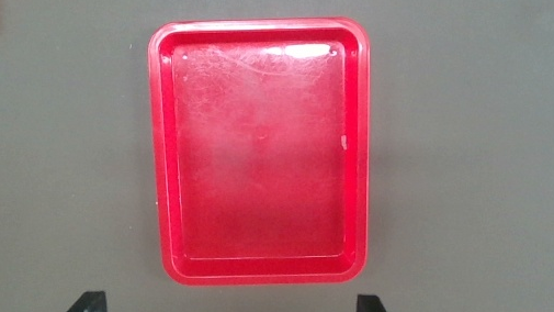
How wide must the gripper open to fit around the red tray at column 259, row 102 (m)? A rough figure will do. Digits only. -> 0.27
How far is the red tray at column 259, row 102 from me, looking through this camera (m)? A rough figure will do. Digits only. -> 0.55
